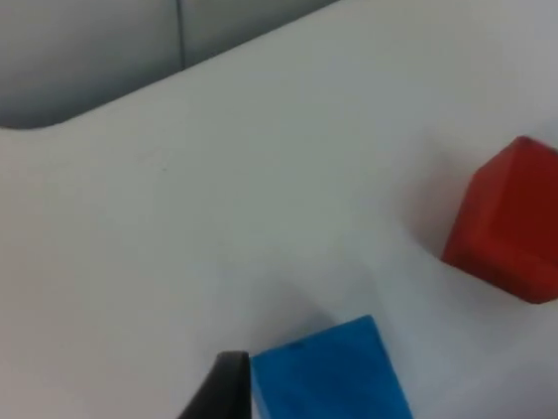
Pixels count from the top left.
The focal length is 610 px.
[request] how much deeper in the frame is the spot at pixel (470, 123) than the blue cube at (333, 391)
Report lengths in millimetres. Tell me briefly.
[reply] The spot at pixel (470, 123) is 101 millimeters farther back.
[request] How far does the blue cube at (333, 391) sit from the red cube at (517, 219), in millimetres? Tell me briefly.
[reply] Somewhere around 102 millimeters.
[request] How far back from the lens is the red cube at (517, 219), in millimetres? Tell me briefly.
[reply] 248 millimeters.
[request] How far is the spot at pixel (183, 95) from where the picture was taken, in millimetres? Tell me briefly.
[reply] 302 millimeters or so.
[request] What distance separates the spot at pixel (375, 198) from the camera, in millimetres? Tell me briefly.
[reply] Approximately 296 millimeters.
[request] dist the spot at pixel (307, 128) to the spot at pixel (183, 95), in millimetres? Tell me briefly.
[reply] Somewhere around 63 millimeters.
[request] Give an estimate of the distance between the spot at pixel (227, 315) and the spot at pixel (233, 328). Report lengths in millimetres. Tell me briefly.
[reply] They're about 6 millimeters apart.
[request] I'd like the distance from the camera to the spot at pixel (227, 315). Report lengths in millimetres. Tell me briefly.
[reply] That's 267 millimeters.
